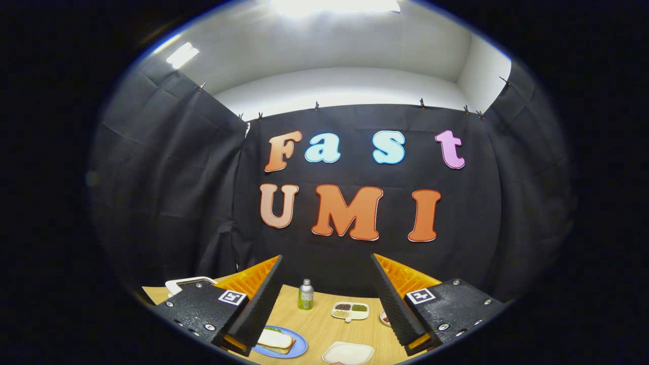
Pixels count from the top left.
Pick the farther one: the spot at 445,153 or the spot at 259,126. the spot at 259,126
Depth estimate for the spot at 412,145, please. roughly 35.9 inches
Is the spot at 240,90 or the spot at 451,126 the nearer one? the spot at 451,126
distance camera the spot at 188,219 roughly 31.4 inches
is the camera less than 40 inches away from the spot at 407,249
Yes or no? yes
